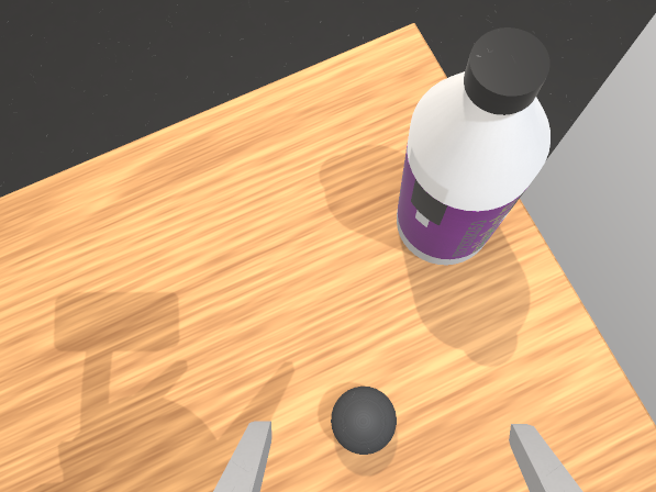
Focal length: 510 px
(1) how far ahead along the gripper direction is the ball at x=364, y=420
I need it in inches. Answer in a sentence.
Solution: Along where the gripper points, the separation between its tips and the ball at x=364, y=420 is 5.5 in.
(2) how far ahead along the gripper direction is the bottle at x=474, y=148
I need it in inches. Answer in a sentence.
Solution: Along where the gripper points, the separation between its tips and the bottle at x=474, y=148 is 4.6 in.
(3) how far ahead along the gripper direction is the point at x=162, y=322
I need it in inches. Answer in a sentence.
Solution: Along where the gripper points, the separation between its tips and the point at x=162, y=322 is 8.3 in.
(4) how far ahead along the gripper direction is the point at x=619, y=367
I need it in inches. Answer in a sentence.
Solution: Along where the gripper points, the separation between its tips and the point at x=619, y=367 is 7.4 in.
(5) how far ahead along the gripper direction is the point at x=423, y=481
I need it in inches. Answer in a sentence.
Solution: Along where the gripper points, the separation between its tips and the point at x=423, y=481 is 6.0 in.
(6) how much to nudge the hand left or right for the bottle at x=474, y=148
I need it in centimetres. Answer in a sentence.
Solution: Seen from the wrist camera, the bottle at x=474, y=148 is offset from the fingertips by 4.2 cm to the right.
